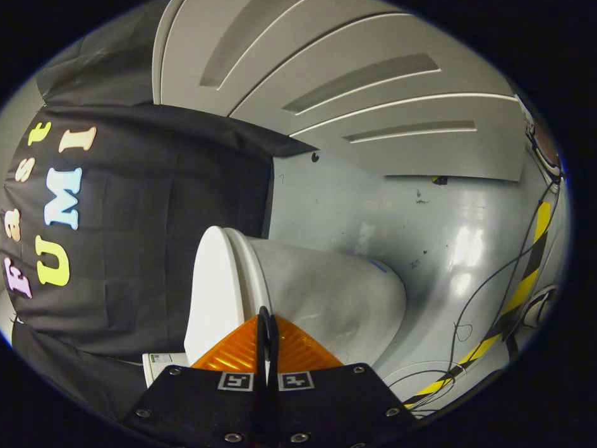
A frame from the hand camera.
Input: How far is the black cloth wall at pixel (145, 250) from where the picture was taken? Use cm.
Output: 81.1 centimeters
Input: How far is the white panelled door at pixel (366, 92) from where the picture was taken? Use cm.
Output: 15.7 centimeters
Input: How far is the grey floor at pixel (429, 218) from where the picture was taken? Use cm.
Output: 41.0 centimeters
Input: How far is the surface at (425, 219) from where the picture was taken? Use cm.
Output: 41.6 centimeters
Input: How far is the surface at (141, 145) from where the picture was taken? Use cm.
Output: 77.0 centimeters
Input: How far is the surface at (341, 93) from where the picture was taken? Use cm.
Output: 17.4 centimeters
